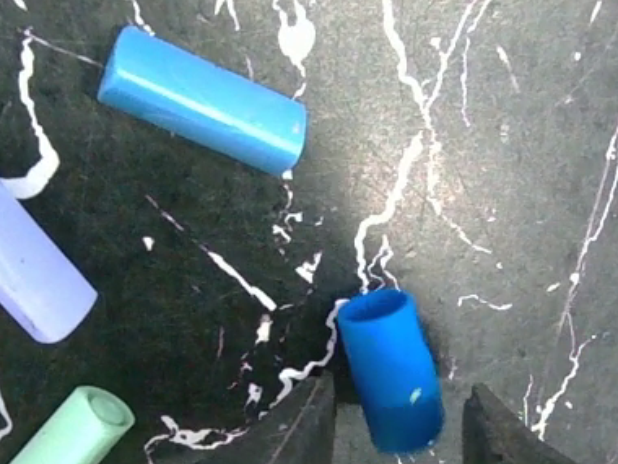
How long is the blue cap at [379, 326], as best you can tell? Around 3.3 centimeters
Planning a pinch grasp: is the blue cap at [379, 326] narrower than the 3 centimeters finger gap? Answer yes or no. Yes
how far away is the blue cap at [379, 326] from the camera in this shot Around 13.0 centimeters
